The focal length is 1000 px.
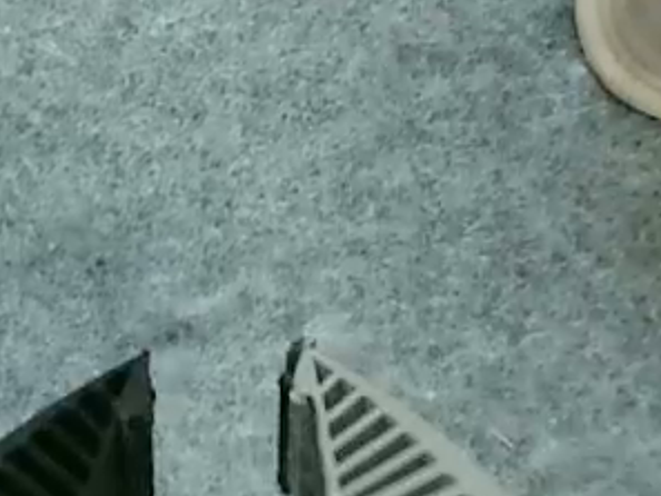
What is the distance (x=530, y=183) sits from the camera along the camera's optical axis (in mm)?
161

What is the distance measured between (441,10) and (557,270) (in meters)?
0.04

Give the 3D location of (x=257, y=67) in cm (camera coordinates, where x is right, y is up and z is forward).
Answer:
(-1.2, 3.0, 16.5)

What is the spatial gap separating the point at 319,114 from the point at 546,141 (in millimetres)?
35

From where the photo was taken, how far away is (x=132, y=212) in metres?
0.16

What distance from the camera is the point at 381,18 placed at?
6.46 inches

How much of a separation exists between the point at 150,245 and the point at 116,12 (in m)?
0.04

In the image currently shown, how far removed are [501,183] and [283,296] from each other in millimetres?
38

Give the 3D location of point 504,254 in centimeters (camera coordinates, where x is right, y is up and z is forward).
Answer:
(2.7, -0.1, 16.0)

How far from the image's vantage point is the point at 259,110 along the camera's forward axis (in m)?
0.16

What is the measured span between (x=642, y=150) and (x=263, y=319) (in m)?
0.06

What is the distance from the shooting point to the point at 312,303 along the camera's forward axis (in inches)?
6.34

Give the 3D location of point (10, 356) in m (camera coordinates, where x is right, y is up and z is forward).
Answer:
(-0.054, -0.018, 0.164)

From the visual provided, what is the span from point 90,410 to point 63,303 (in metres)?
0.05

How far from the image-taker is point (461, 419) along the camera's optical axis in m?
0.16

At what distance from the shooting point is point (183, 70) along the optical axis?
0.543 ft

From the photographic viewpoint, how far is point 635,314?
0.520 feet

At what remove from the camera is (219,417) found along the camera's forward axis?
0.16m
